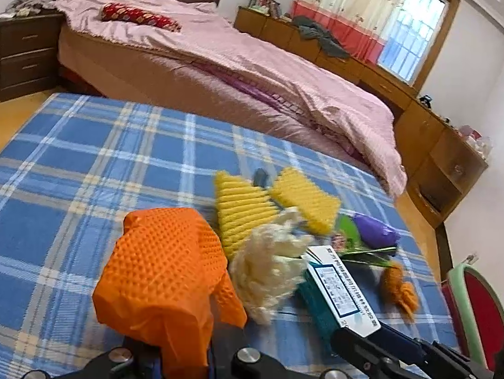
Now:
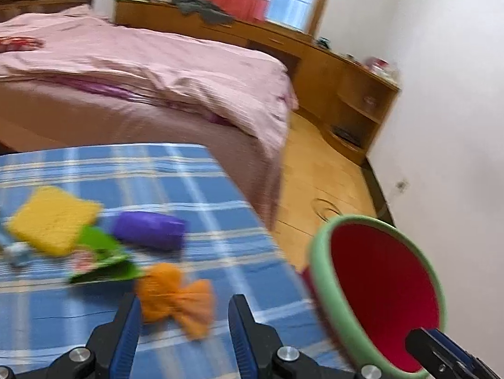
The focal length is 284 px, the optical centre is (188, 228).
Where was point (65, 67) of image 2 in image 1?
[217, 59]
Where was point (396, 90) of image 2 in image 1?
[484, 166]
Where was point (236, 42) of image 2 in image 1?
[349, 79]
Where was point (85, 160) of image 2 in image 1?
[301, 156]
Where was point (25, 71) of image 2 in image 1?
[172, 49]
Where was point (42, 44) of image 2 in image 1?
[180, 29]
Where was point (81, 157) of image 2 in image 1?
[297, 152]
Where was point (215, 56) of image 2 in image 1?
[339, 90]
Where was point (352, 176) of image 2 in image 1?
[427, 237]
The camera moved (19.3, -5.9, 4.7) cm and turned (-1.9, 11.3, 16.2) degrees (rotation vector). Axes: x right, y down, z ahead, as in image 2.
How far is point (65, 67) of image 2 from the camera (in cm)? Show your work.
Match in image 1: (217, 59)
Lens distortion: too large to triangulate
Estimated depth ≈ 84.7 cm
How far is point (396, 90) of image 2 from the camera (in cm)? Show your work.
Match in image 1: (484, 166)
Lens distortion: too large to triangulate
Estimated depth ≈ 161.2 cm
